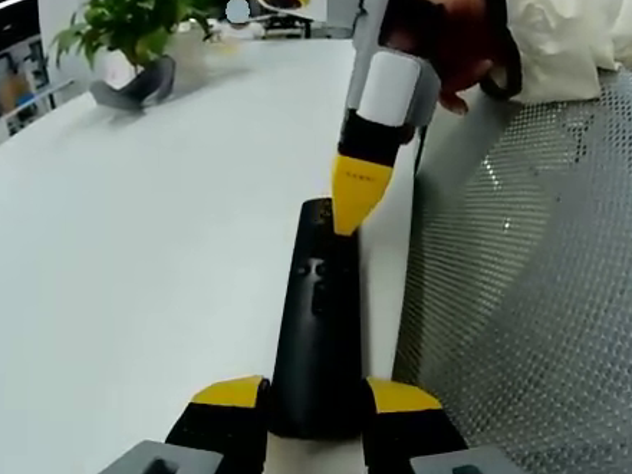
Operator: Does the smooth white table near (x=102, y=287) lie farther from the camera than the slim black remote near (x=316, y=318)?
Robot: Yes.
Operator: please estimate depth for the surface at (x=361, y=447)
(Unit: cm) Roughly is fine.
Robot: The camera is 10 cm from the surface at (x=361, y=447).
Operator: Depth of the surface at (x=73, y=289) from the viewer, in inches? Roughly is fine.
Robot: Depth: 6 in.
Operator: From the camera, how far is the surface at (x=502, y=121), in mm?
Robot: The surface at (x=502, y=121) sits about 167 mm away.
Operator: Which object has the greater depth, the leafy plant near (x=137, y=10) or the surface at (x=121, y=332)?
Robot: It would be the leafy plant near (x=137, y=10).
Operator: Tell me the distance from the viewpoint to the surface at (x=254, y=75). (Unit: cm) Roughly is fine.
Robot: Estimated at 58 cm.
